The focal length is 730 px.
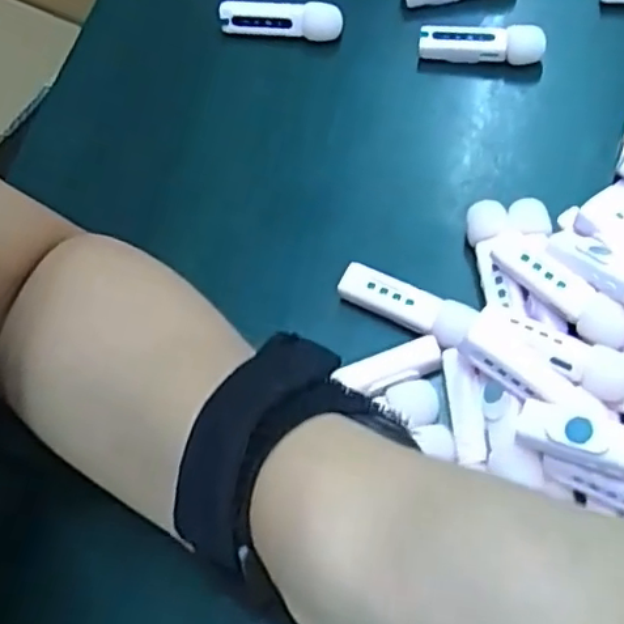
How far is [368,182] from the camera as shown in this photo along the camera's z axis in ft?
1.225

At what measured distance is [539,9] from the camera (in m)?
0.378

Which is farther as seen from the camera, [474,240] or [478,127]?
[478,127]

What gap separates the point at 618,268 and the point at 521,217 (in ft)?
0.172

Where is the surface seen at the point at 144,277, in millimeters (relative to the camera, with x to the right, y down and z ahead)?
(-56, -13, 265)

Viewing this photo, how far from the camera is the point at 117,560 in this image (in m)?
0.297

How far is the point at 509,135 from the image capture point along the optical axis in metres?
0.349

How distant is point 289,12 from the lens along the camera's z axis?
1.226 ft

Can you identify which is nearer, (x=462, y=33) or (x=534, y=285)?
(x=534, y=285)

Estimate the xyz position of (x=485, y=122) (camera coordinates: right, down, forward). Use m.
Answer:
(0.088, -0.096, 0.354)

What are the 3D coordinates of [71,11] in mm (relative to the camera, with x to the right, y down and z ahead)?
(-274, -348, 846)

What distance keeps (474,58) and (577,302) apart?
149 millimetres

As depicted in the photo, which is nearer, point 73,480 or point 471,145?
point 73,480

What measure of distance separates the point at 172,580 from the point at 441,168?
207 mm

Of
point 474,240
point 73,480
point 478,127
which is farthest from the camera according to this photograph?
point 478,127

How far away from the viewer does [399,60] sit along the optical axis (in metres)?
0.374

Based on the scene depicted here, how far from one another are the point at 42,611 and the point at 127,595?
0.091 ft

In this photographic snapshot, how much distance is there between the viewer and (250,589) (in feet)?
0.557

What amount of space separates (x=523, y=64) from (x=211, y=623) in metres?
0.287

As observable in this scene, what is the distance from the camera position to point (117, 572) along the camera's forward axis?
29.7cm

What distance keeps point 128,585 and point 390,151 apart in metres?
0.217

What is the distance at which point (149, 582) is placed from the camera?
297 millimetres

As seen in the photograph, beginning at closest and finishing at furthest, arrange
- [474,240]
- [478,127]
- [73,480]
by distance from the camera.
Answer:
[73,480] → [474,240] → [478,127]
